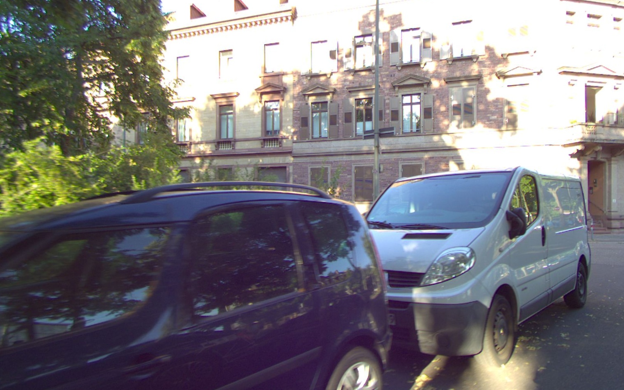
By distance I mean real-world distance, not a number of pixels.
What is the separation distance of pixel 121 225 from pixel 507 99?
77.7 ft

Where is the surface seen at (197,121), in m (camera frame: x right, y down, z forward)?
(-7.92, -4.85, 28.05)

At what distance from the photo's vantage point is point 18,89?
11268 millimetres

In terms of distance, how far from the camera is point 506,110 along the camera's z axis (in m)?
22.0

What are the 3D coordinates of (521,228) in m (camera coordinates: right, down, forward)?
(2.17, 0.33, 4.23)

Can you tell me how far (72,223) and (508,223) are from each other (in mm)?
3800

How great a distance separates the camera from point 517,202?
472 cm

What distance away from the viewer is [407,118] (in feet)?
80.0

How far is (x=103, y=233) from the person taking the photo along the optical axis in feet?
5.89

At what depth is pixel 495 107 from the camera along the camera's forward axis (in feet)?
72.7

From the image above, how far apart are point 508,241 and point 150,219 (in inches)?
136

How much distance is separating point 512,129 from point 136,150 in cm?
1939

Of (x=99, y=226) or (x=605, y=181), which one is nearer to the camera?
(x=99, y=226)

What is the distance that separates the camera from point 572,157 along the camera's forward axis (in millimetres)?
21423

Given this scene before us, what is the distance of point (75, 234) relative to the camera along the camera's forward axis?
1.70 meters

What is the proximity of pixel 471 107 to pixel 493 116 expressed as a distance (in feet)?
4.38

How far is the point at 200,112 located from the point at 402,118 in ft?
44.8

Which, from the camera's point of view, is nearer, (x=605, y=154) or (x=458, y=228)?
(x=458, y=228)

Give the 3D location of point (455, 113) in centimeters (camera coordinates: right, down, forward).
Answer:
(799, -436, 2277)

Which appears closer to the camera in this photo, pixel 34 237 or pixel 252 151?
pixel 34 237

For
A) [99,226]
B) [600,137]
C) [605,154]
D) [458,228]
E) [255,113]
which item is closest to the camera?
[99,226]

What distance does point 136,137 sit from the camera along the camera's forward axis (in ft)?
31.9

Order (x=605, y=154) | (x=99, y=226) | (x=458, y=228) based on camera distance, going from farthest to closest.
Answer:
(x=605, y=154) > (x=458, y=228) > (x=99, y=226)
